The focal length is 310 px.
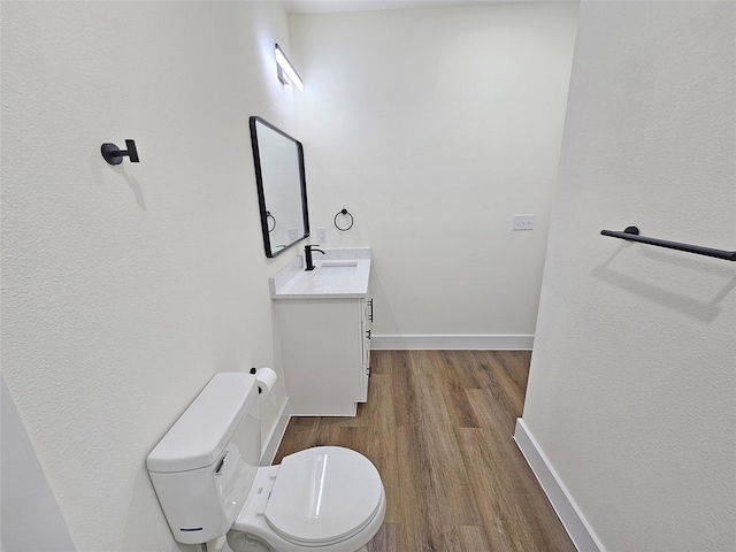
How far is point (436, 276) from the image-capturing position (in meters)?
2.63

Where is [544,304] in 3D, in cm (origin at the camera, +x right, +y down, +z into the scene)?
(85, 14, 150)

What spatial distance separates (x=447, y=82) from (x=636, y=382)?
2.15 m

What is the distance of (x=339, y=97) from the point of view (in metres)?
2.29

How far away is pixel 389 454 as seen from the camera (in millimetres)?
1715

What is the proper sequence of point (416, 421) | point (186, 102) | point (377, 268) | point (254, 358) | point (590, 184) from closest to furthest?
point (186, 102) < point (590, 184) < point (254, 358) < point (416, 421) < point (377, 268)

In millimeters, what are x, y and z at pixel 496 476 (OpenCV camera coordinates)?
(649, 1015, 1569)

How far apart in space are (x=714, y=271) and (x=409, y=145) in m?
1.95

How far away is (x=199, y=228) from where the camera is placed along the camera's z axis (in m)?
1.03

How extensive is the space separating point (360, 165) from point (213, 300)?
168cm

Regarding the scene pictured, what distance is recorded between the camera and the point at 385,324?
9.14ft

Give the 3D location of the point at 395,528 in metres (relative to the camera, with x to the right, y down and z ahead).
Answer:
(0.12, 1.10, 1.35)

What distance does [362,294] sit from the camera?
1744mm

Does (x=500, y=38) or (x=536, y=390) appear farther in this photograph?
(x=500, y=38)

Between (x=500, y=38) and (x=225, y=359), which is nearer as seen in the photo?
(x=225, y=359)

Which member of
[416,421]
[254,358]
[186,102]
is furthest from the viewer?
[416,421]

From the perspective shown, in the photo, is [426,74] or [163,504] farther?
[426,74]

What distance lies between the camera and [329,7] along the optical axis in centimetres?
208

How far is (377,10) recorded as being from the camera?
2131 mm

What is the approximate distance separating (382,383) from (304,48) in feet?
8.21

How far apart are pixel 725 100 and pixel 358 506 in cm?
145

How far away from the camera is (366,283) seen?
1.91 meters

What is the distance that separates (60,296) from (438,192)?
2.28 meters
